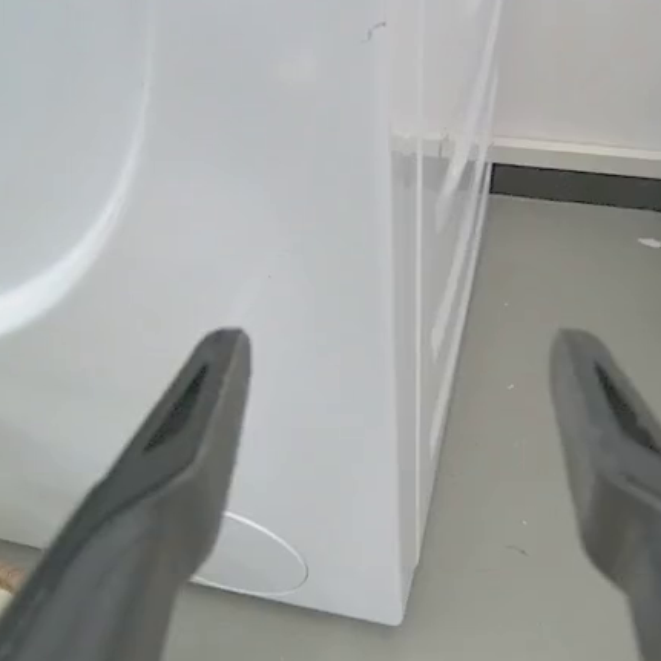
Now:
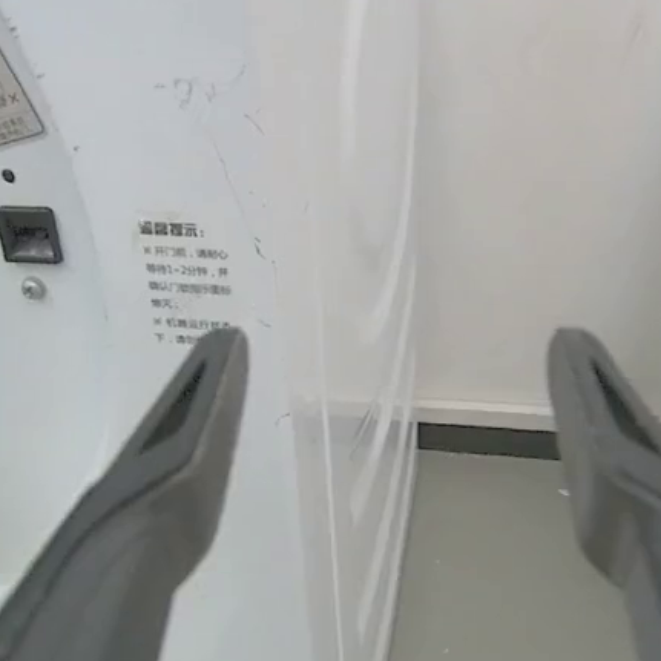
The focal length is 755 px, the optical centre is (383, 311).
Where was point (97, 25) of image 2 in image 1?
out of view
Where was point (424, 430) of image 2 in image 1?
[498, 171]
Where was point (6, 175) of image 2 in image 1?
out of view
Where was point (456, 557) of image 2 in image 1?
[525, 302]
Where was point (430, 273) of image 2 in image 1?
out of view
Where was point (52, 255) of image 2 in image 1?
out of view
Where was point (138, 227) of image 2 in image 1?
out of view
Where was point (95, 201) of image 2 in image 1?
out of view
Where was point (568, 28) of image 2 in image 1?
out of view
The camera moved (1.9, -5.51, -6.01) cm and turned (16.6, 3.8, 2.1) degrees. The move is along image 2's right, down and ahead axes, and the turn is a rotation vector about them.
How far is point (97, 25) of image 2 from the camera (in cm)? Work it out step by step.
Match in image 1: out of view, so can't triangulate
Depth: about 22.2 cm
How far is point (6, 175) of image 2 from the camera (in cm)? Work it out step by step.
Match in image 1: out of view, so can't triangulate
Depth: about 27.1 cm
